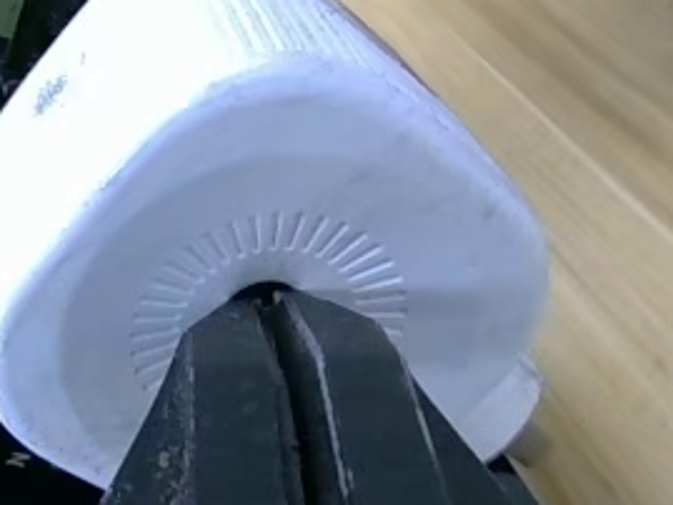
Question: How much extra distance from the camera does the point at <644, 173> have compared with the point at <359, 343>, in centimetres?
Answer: Approximately 28.2 cm.

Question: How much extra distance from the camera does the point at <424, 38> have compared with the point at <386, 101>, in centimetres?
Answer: Approximately 37.7 cm.

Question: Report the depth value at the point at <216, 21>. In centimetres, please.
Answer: Approximately 9.9 cm.

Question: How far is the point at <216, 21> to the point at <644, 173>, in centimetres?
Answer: Approximately 29.1 cm.

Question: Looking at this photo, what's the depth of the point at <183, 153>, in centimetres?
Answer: Approximately 8.9 cm.

